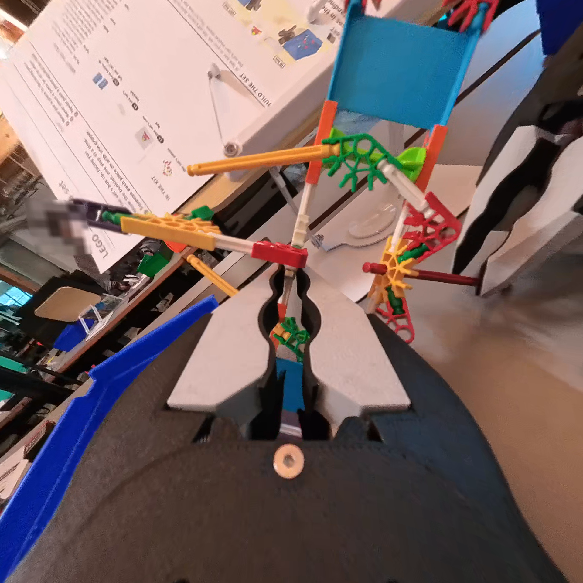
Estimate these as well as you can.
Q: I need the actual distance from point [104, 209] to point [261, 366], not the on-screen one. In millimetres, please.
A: About 102mm
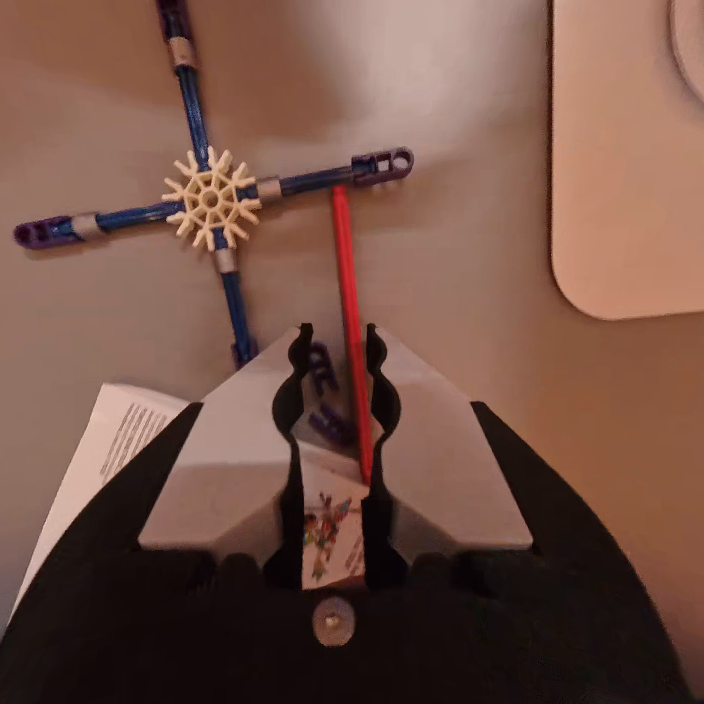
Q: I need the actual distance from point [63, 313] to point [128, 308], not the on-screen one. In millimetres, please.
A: About 28mm
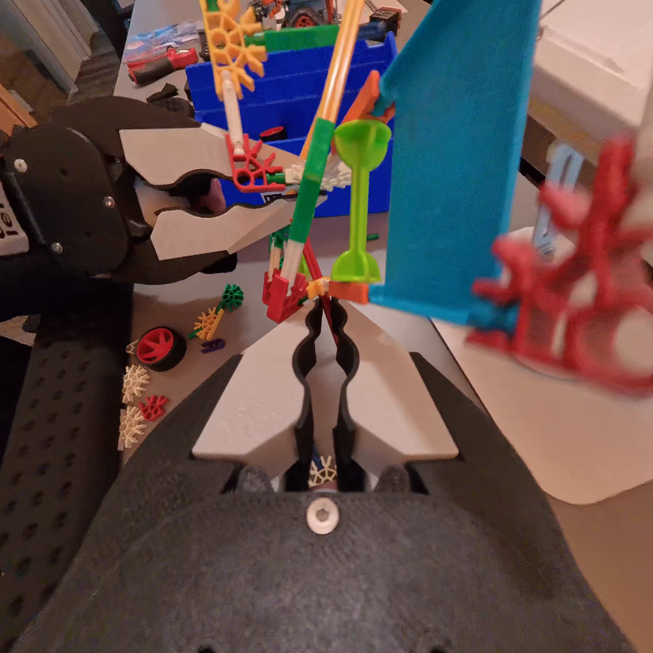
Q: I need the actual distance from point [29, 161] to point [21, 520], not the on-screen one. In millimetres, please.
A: About 256mm
